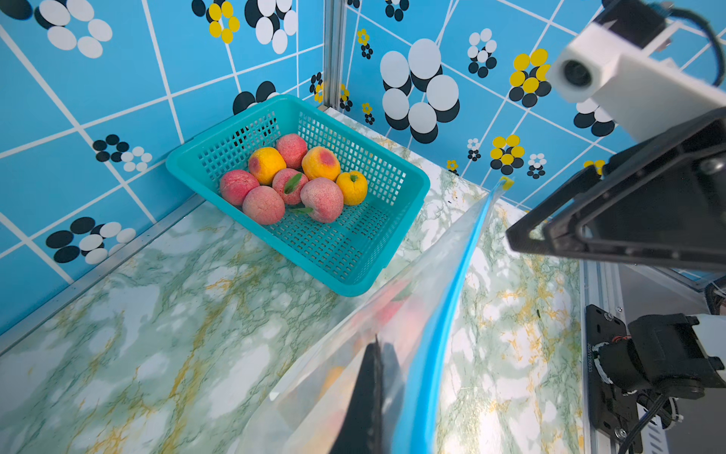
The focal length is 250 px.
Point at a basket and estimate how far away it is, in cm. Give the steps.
Pixel: (344, 251)
Edges: (223, 122), (398, 245)
Size in pixels = √((398 - 223)² + (245 - 122)²) = 214 px
Actual size ≈ 36.2 cm
Distance from the camera = focal length × actual size / size in pixels = 250 × 36.2 / 214 = 42.3 cm
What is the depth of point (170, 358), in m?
0.328
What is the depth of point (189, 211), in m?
0.449
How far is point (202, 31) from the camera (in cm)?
36.8
